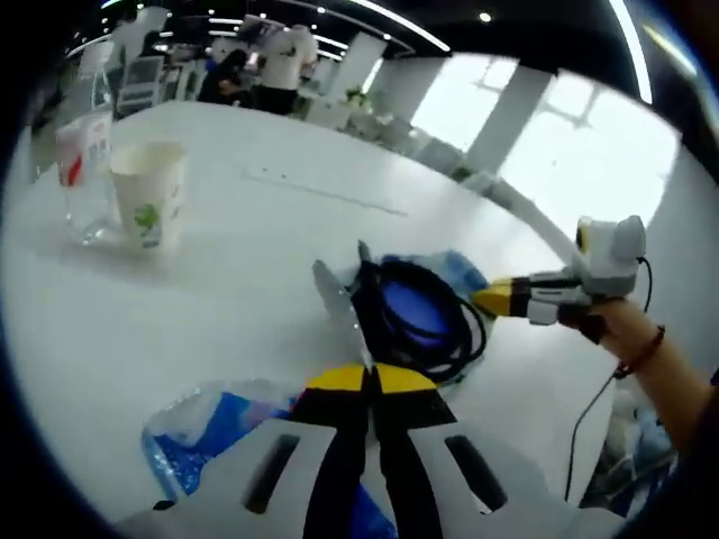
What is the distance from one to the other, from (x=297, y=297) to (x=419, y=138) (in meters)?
2.564

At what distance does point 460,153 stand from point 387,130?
96.8 cm

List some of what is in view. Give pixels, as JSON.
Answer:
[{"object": "white paper cup", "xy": [148, 191]}]

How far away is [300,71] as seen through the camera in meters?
1.749

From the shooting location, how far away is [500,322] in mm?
296

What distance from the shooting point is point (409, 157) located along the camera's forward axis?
89.98 inches

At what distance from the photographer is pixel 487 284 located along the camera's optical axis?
0.237m

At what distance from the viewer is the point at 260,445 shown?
4.9cm

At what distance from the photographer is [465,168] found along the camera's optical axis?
2.251 m

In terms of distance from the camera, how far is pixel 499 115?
2.237 meters

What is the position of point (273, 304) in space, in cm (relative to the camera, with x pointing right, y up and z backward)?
(-7.3, -3.1, -17.0)

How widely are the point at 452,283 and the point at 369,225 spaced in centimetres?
15.0

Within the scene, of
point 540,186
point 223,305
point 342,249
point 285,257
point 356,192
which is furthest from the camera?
point 540,186

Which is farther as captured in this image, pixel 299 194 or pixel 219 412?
pixel 299 194

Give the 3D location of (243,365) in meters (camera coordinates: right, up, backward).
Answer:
(-0.079, -0.064, -0.125)

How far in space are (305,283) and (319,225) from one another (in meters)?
0.100

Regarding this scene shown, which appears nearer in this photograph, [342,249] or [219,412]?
[219,412]

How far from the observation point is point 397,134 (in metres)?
2.500
